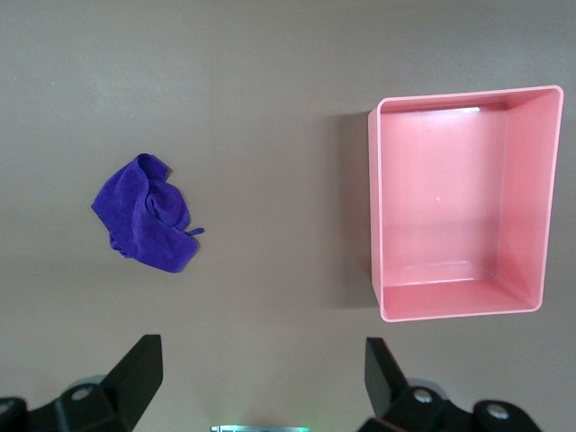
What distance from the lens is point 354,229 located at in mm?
589

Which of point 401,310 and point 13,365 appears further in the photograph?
point 13,365

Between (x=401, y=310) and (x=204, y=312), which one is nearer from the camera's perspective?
(x=401, y=310)

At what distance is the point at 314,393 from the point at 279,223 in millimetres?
345

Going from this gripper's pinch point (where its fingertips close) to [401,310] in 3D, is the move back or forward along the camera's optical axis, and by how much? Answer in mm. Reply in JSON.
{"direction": "forward", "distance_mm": 377}

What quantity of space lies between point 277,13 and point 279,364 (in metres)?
0.594

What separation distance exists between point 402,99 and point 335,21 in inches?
6.83

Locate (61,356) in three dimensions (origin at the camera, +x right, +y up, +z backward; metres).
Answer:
(-0.430, -0.262, -0.648)

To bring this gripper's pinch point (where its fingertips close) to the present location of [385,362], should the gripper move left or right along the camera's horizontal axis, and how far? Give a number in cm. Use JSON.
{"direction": "right", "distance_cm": 4.5}

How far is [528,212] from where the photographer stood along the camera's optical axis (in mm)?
519

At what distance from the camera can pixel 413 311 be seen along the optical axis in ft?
1.748

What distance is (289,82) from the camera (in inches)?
21.07

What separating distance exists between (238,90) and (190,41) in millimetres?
100

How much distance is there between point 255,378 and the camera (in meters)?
0.659

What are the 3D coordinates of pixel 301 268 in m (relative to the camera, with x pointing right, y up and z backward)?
(0.019, -0.089, -0.607)

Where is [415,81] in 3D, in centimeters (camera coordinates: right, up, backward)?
(19.3, 21.0, -53.5)

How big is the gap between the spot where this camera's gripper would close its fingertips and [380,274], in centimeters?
37.5

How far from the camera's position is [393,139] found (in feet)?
1.818

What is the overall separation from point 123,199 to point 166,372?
338 millimetres

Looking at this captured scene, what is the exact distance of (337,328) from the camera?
0.634 metres

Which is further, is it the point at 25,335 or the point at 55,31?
the point at 25,335

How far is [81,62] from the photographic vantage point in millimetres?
528

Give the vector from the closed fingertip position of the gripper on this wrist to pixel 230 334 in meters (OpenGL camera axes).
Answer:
(-0.098, -0.155, -0.474)

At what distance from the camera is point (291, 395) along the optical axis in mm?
668

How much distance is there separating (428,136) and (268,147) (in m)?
0.256
